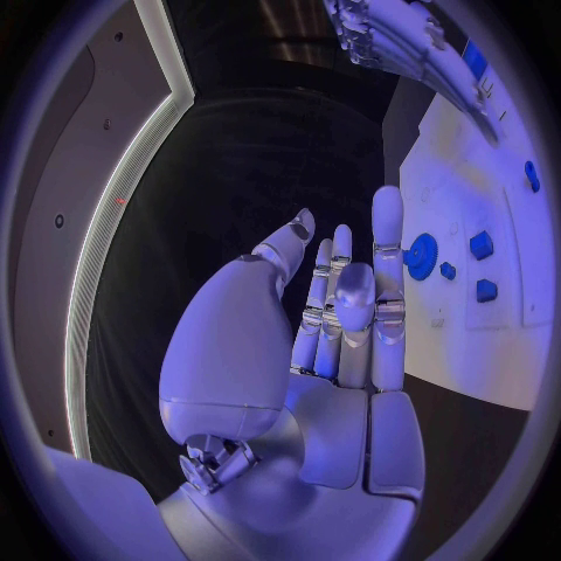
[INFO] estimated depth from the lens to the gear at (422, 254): 18 centimeters
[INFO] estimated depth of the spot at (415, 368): 18 centimeters
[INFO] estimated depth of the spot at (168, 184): 87 centimeters
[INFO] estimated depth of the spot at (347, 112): 71 centimeters
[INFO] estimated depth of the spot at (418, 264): 18 centimeters
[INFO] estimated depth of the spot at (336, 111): 72 centimeters
